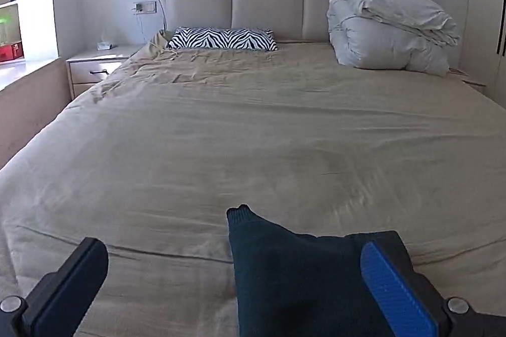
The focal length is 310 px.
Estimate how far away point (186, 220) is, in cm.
44.9
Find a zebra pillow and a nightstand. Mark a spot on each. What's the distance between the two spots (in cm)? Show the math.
Zebra pillow: at (186, 37), depth ≈ 173.0 cm
Nightstand: at (91, 67), depth ≈ 185.7 cm
Difference across the image ≈ 68.0 cm
Depth difference = 185.7 − 173.0 = 12.7 cm
Straight-line distance = √(difference across the image² + depth difference²) = √(68.0² + 12.7²) = 69.2 cm
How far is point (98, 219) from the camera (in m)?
0.439
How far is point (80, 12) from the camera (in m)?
1.995
